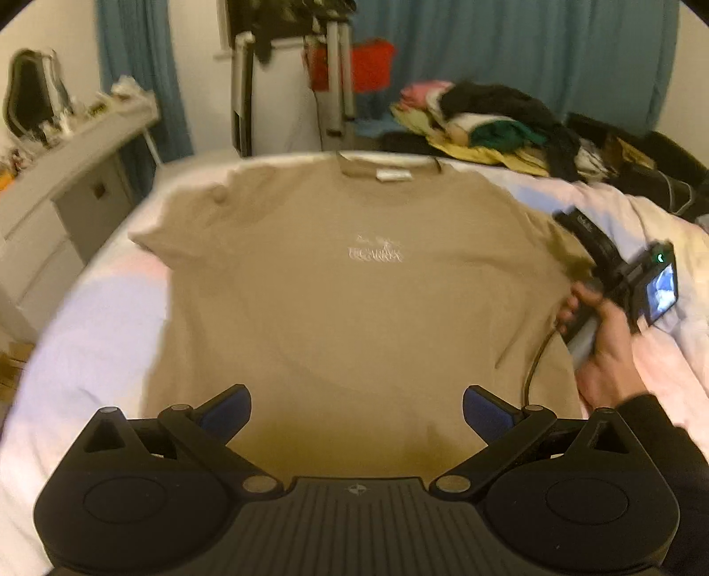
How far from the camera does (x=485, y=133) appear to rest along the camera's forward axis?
3.301 feet

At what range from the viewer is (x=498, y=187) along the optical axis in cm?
43.8

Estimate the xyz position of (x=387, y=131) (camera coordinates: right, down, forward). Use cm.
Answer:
(12.2, -69.8, 119.8)

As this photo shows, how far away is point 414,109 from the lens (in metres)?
1.16

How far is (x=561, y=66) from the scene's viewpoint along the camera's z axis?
104.0 centimetres

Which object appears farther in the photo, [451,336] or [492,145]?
[492,145]

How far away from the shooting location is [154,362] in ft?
1.01

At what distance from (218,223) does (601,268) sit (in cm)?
50.6

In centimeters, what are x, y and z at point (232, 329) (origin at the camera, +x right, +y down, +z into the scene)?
(-13.1, 2.5, 33.3)

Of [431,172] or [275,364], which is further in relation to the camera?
[431,172]

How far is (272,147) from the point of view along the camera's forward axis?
5.158 ft

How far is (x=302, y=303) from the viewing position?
0.35 metres

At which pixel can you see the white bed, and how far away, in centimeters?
(98, 328), 33.3 centimeters

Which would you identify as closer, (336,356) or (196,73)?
(336,356)

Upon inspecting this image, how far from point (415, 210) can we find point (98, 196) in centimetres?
182.7

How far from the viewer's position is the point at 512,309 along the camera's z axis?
0.34 meters

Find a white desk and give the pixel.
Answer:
[67, 177]

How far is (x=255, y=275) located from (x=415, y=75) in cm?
136.6

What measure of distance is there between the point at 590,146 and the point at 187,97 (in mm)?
2059

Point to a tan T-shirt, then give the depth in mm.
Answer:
(355, 284), 363 mm
